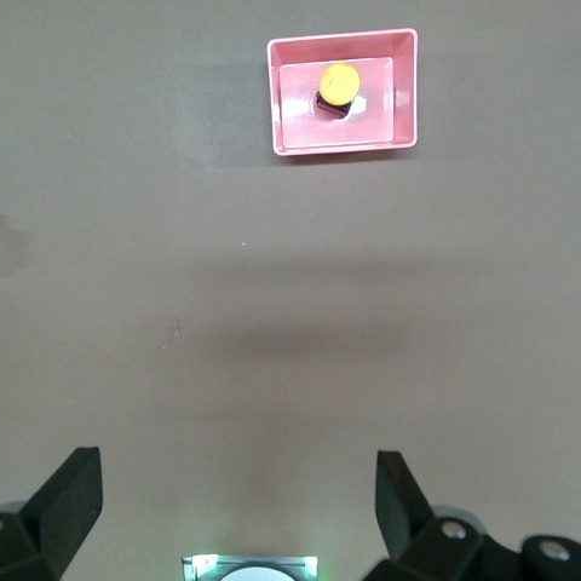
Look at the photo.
Q1. For the yellow cap at <339, 79>, what's the left/right correction for the gripper? Reply in plain English.
A1. Maybe 7.6 cm right.

Q2. Checking: how far is the yellow cap at <339, 79> from my camera right now? Reply in plain English.
A2. Somewhere near 44.3 cm.

Q3. How far is the yellow cap at <339, 79> displaced vertically from the end effector's aim, in the end effector frame? Reply in plain English.
A3. Around 22.8 cm up, I think.

